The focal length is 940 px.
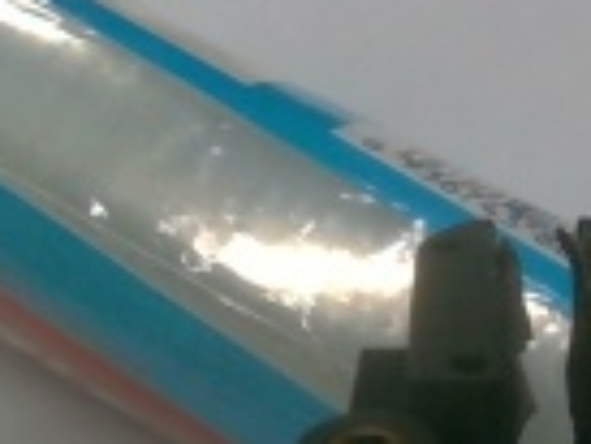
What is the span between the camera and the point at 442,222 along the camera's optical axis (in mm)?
117

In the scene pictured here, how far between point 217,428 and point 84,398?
0.063 m

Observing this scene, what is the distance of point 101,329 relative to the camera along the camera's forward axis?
0.414 feet

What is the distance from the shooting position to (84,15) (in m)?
0.145

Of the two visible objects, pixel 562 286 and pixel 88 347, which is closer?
pixel 562 286

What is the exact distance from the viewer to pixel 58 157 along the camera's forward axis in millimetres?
127

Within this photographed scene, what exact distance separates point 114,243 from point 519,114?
0.460ft

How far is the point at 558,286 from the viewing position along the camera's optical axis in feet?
0.343

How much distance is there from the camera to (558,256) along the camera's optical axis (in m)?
0.111

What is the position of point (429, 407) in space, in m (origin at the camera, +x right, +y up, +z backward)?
(0.011, -0.015, -0.075)

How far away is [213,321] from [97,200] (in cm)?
2.3

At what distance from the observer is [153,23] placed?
0.491ft

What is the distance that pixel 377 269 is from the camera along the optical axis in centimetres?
11.0

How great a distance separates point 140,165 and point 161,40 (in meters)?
0.028

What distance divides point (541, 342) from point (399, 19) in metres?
0.167

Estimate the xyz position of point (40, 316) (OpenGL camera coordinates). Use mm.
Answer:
(-34, -13, -135)

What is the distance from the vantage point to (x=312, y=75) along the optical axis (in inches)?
9.30

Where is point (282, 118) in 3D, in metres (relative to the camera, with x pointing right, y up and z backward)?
(-0.001, 0.014, -0.131)
